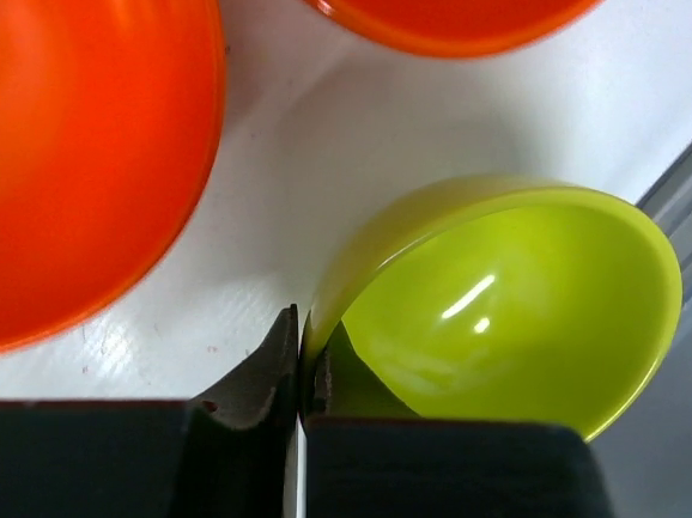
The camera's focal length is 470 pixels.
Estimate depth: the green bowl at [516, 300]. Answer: About 17.2 centimeters.
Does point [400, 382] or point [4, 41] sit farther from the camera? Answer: Point [400, 382].
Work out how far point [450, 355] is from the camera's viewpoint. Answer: About 17.9 centimeters.
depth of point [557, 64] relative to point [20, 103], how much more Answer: About 6.8 centimeters.
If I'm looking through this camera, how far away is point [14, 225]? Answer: About 10.4 centimeters.
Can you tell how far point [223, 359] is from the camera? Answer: About 17.3 centimeters.
